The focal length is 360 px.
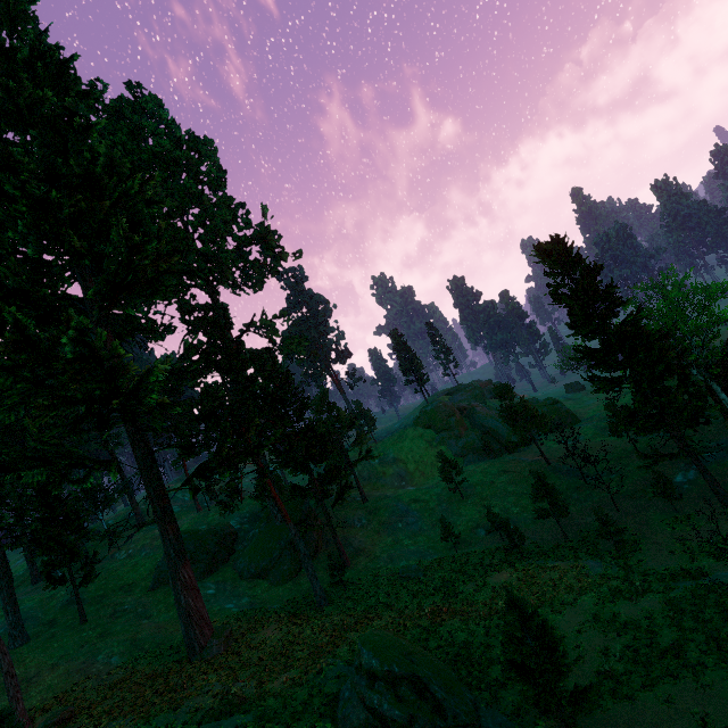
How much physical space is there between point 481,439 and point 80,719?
156 feet

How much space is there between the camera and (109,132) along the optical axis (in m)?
44.5

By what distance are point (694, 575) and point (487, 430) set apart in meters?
35.4

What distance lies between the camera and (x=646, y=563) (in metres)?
25.7

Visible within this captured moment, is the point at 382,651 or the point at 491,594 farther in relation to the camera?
the point at 491,594

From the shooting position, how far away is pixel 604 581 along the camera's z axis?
24141 mm

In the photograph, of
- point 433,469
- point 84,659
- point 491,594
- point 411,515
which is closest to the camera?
point 491,594

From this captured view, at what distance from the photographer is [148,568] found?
41.8 m

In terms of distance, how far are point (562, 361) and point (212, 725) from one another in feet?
256

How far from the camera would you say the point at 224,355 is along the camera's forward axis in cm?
3469

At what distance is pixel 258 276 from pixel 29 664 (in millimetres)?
43095

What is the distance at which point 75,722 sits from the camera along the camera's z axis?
21484 millimetres

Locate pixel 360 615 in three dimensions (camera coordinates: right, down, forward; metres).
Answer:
(-0.30, 19.14, 27.66)

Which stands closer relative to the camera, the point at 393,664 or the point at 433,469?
the point at 393,664

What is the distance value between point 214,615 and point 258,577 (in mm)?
6131

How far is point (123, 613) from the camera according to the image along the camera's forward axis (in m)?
33.7

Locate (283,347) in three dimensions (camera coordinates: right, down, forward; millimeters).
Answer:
(-10623, -2185, 48219)

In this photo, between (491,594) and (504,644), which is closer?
(504,644)

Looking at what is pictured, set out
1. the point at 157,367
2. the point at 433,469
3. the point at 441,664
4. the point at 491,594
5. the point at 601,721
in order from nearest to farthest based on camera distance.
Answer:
the point at 601,721
the point at 441,664
the point at 157,367
the point at 491,594
the point at 433,469

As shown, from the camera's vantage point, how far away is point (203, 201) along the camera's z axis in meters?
40.3

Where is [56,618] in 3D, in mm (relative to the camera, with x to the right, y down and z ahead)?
(-29665, 24511, 35094)

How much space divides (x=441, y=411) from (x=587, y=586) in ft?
119

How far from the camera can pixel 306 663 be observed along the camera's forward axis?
65.6 feet
